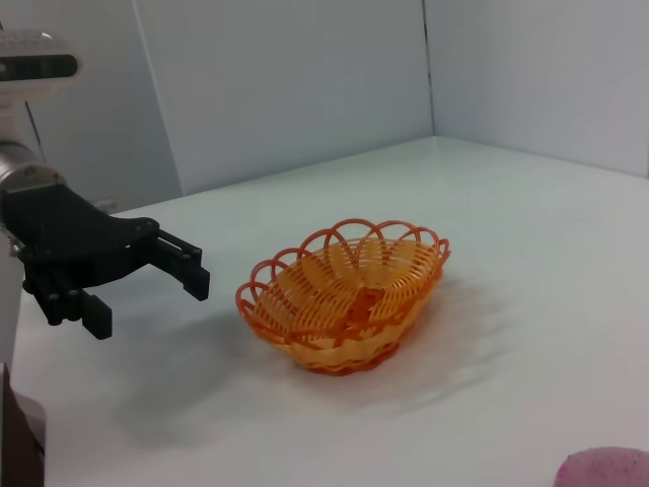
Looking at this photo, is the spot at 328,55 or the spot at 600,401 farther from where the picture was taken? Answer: the spot at 328,55
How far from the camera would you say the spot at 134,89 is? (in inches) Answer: 37.9 inches
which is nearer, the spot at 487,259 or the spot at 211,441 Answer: the spot at 211,441
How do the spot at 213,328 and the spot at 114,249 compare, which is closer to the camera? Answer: the spot at 114,249
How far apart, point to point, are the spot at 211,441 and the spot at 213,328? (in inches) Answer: 5.4 inches
